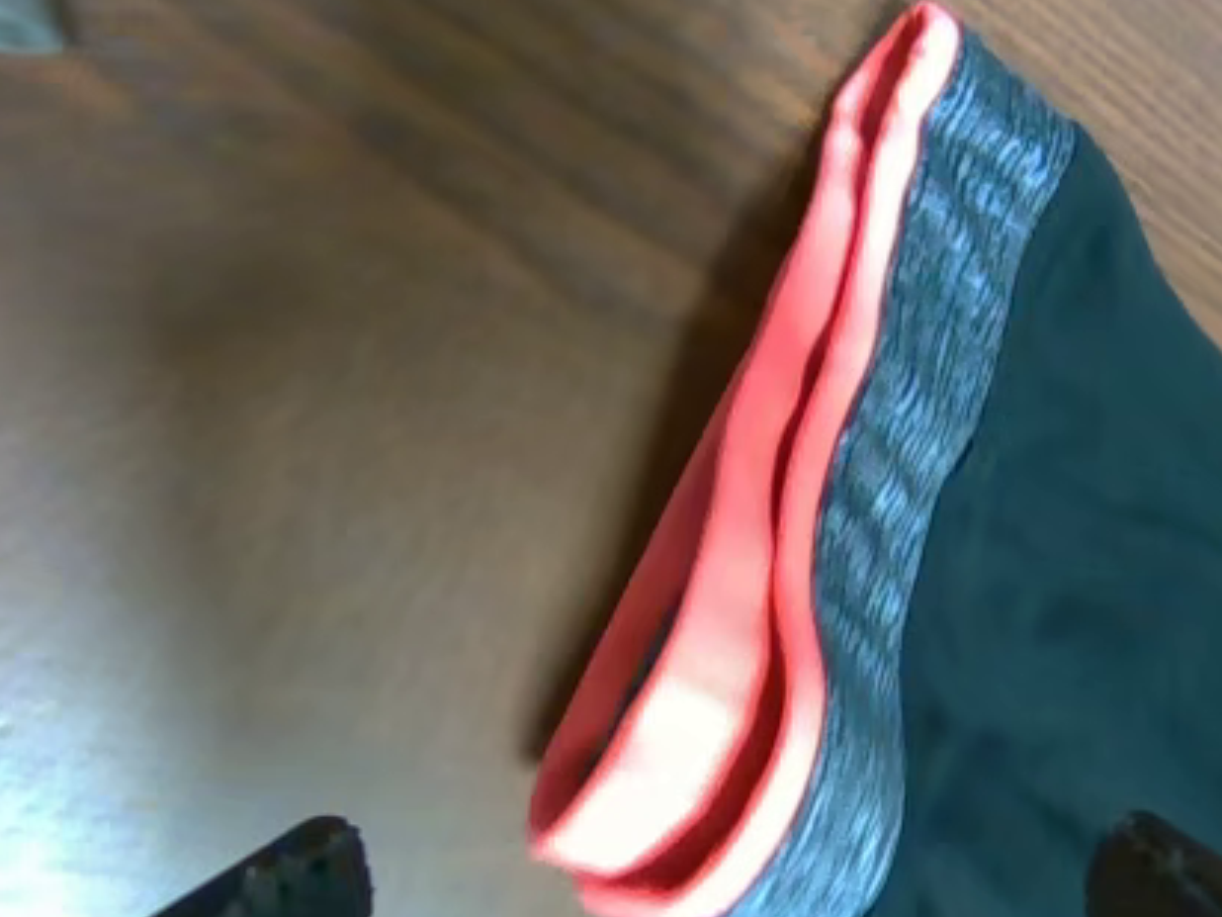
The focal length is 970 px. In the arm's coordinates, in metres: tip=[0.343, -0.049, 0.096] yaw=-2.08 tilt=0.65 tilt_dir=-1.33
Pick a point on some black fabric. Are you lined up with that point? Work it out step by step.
Black fabric: at (1196, 657)
Spot straight below the gripper: (463, 676)
Error right in the image ≈ 0.203 m
Error up in the image ≈ -0.009 m
Image right, in the arm's axes = (cos(yaw), sin(yaw)) = (cos(-2.08), sin(-2.08)) = (-0.487, -0.873)
Image up, in the arm's axes = (-sin(yaw), cos(yaw)) = (0.873, -0.487)
Move = error right × image right + error up × image up = 0.203 × (-0.487, -0.873) + (-0.009) × (0.873, -0.487) = (-0.107, -0.173) m
New position = tip + move = (0.343, -0.049) + (-0.107, -0.173) = (0.236, -0.222) m
Distance to move = √((-0.107)² + (-0.173)²) = 0.203 m
Lined up (within 0.02 m)? 0.203 ≥ 0.02, so no
